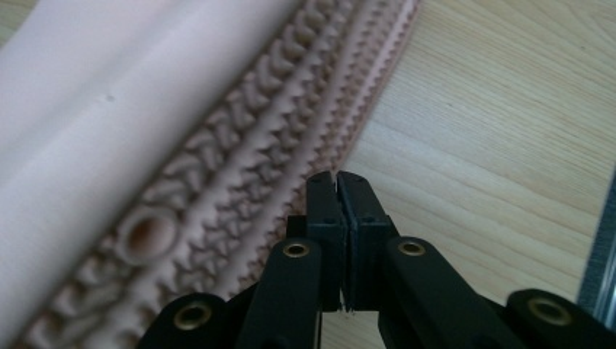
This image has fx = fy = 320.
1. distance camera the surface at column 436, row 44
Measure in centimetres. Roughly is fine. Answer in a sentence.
The depth of the surface at column 436, row 44 is 17 cm.
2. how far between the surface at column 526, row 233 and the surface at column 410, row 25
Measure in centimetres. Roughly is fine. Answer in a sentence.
The distance separating the surface at column 526, row 233 and the surface at column 410, row 25 is roughly 12 cm.
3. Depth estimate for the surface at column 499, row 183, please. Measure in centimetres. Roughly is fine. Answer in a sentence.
In this image, the depth of the surface at column 499, row 183 is roughly 15 cm.
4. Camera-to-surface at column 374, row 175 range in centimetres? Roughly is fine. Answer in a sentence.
From the viewpoint of this photo, the surface at column 374, row 175 is 15 cm away.
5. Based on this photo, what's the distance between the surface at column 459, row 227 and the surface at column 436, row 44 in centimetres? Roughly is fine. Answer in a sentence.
The segment joining the surface at column 459, row 227 and the surface at column 436, row 44 has a length of 10 cm.
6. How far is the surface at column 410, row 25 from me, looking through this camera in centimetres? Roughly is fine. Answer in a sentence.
The distance between the camera and the surface at column 410, row 25 comes out to 17 cm.
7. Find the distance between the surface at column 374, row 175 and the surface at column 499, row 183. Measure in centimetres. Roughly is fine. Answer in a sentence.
The actual distance between the surface at column 374, row 175 and the surface at column 499, row 183 is close to 6 cm.
